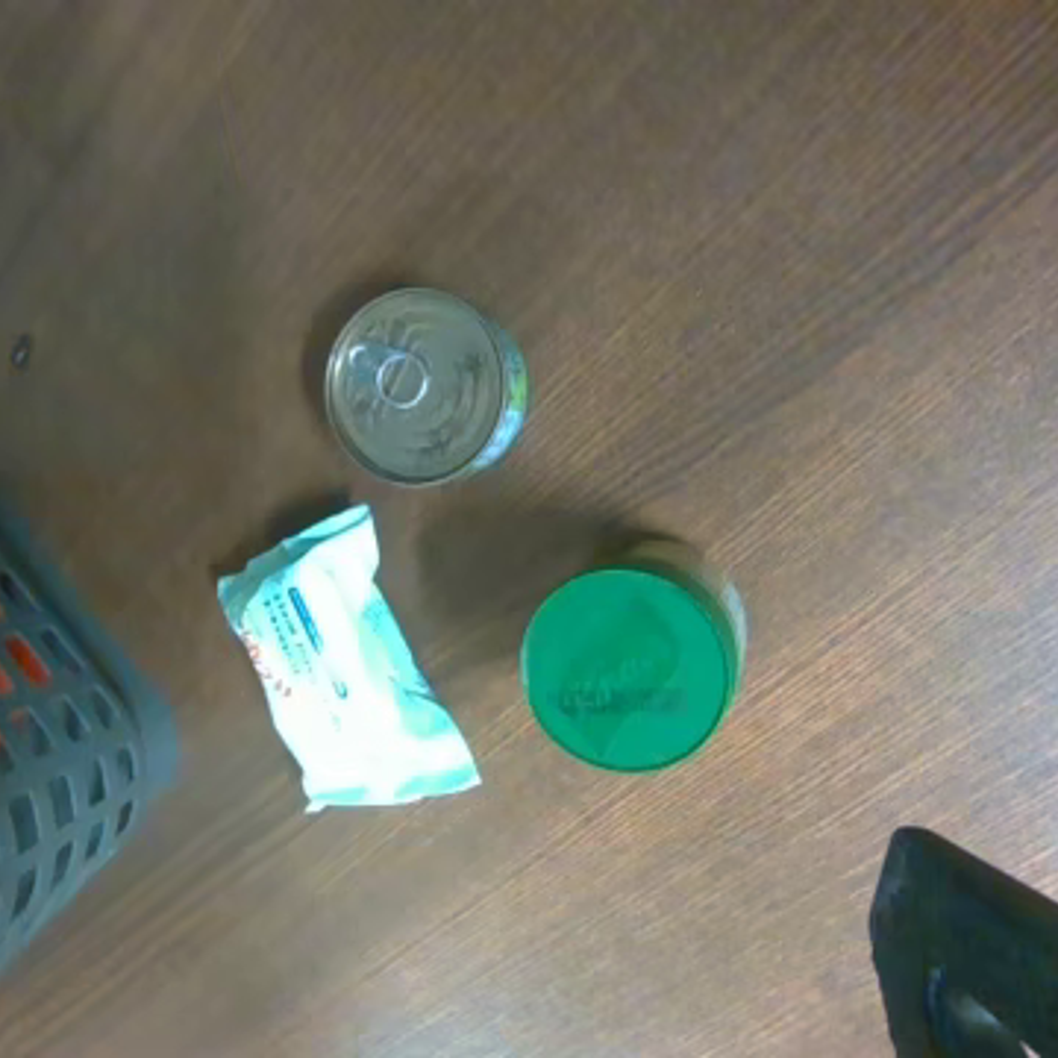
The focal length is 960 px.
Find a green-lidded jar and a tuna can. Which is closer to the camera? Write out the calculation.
Green-lidded jar: pixel (636, 630), depth ~ 29.5 cm
Tuna can: pixel (427, 377), depth ~ 36.7 cm
Comparison: 29.5 < 36.7
Answer: green-lidded jar
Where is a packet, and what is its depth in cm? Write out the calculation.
Position in the image: (362, 721)
Edge pixels: (288, 541), (398, 804)
Size in the image = sqrt((398 - 288)**2 + (804 - 541)**2) = 285 px
Real size ~ 11.7 cm
Distance = focal length * real size / size in the image = 960 * 11.7 / 285 = 39.4 cm
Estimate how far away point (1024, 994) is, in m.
0.073
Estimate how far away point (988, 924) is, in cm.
7.6
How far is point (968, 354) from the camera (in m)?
0.324
